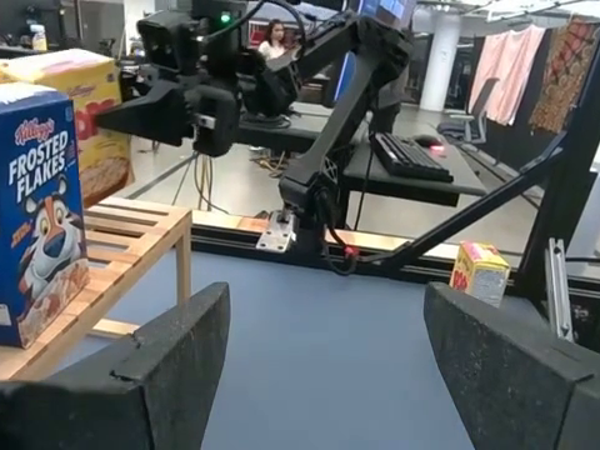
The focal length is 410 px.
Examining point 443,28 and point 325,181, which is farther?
point 443,28

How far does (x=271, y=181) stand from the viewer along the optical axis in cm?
347.8

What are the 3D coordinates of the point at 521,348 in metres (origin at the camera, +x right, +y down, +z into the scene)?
(0.038, 0.021, 0.069)

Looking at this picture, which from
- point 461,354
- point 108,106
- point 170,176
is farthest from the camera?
point 170,176

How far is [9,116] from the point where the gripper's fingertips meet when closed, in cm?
16.7

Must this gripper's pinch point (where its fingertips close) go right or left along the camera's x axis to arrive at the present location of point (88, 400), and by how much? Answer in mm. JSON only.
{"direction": "left", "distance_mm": 32}

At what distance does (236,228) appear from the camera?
75.5 cm

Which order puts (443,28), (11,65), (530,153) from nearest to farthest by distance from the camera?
(11,65) → (530,153) → (443,28)

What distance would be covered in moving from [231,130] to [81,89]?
0.419 feet

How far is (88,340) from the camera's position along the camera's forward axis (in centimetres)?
45.9

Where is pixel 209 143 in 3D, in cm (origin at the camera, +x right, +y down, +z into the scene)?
(-8.6, -7.8, 38.4)

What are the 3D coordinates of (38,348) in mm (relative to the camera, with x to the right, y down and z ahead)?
(-138, 65, 208)

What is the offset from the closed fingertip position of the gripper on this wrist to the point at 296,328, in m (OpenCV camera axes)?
(-0.012, 0.114, 0.414)

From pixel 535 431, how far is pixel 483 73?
5.47 metres

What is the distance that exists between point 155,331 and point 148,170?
12.188 feet

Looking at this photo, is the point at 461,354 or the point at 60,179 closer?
the point at 461,354

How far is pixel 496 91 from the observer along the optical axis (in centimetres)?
469.5

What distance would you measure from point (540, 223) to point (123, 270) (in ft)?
1.95

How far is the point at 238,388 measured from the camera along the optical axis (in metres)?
0.42

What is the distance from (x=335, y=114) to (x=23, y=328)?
1.711ft

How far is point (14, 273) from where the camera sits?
0.19 m

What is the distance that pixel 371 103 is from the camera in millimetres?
636

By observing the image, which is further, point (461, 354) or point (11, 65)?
point (11, 65)

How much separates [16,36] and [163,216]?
13.410 ft

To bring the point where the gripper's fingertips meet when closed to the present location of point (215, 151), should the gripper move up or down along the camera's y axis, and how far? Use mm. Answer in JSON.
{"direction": "up", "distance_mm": 89}

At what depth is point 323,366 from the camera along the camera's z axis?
18.22 inches

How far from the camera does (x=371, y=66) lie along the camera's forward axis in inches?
24.17
